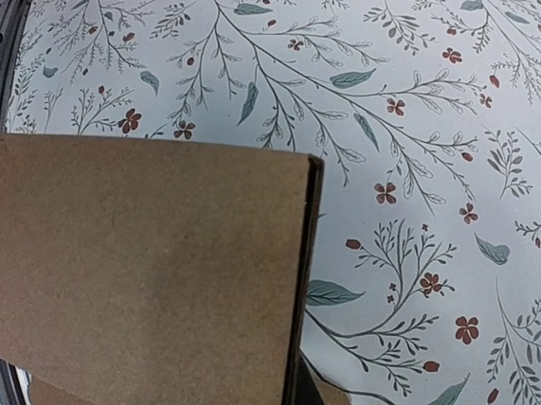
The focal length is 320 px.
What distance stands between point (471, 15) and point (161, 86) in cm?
27.8

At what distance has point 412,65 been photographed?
20.6cm

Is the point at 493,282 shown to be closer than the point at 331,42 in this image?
Yes

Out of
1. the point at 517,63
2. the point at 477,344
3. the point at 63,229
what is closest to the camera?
the point at 63,229

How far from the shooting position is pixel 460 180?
0.578ft

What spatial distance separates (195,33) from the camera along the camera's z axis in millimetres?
235

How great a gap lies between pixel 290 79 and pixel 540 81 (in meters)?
0.22

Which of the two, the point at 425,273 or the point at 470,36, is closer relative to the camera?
the point at 425,273

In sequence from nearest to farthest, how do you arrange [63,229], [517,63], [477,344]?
1. [63,229]
2. [477,344]
3. [517,63]

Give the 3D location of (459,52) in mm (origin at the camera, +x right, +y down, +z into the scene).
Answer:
(151, -120, 208)

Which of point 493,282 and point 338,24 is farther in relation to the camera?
point 338,24

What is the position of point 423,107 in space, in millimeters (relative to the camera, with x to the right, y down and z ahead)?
(102, -64, 195)

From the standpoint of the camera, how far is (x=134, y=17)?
0.26 metres

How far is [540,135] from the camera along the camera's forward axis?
0.18 meters

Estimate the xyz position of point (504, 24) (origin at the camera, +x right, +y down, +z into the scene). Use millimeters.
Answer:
(222, -169, 218)

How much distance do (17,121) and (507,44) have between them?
452mm

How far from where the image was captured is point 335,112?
0.651 ft

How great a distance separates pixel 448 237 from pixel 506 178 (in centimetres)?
6.4

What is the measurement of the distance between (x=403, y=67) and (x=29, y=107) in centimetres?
32.1

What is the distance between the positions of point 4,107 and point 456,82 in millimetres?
410

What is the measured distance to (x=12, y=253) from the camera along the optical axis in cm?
6.0

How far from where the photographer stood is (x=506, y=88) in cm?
19.5

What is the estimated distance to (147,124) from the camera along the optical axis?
21.0cm
